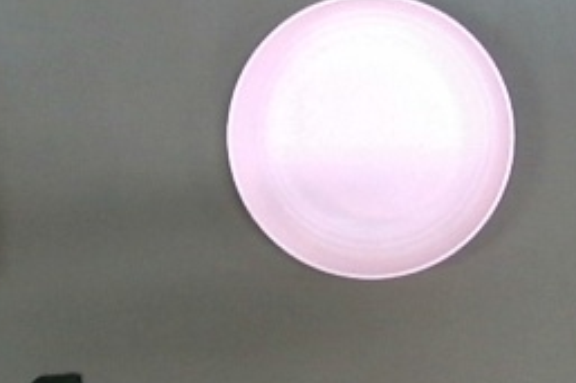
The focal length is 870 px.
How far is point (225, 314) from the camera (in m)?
0.626
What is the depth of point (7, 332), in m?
0.630
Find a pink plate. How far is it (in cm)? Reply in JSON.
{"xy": [373, 117], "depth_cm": 61.2}
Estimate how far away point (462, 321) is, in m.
0.624
